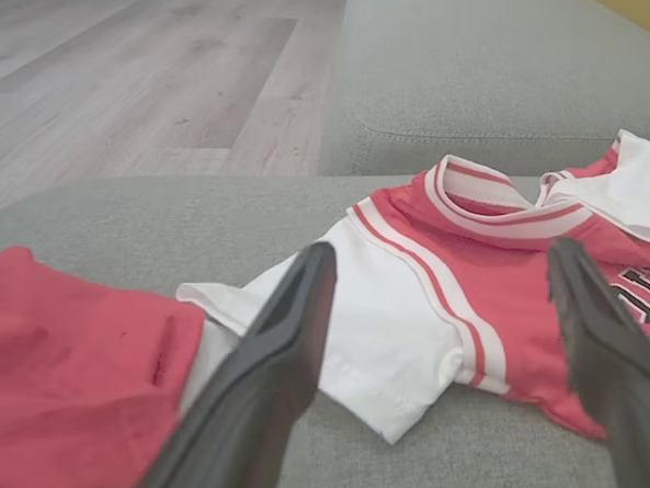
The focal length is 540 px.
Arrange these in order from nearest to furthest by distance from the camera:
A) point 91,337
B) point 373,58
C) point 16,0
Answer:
point 91,337
point 373,58
point 16,0

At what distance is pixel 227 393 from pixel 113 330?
17.5 centimetres

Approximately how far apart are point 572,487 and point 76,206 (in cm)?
34.4

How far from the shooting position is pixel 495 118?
54.2 centimetres

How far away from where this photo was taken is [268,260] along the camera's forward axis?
0.31 meters

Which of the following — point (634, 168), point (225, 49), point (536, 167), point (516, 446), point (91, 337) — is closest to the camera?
point (516, 446)

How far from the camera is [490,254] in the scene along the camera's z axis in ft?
0.94

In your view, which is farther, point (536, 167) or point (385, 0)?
point (385, 0)

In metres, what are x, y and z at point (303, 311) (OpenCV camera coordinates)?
(-0.003, 0.011, 0.090)

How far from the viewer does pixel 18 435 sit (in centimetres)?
17.4

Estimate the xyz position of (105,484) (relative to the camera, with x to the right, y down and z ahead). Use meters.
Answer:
(-0.060, 0.067, 0.168)

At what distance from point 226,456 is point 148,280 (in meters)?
0.25

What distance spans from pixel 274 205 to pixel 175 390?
17.9cm

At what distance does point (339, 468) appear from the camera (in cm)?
20.2

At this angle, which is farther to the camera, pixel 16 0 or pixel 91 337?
pixel 16 0

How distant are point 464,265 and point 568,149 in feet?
1.07

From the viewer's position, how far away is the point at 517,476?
0.620 feet

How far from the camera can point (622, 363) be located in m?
0.07

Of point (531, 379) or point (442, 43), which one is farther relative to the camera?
point (442, 43)

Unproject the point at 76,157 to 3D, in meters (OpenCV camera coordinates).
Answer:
(-0.520, -0.188, 1.251)

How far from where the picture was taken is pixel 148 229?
354 mm

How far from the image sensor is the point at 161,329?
0.768 feet

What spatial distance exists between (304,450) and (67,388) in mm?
83
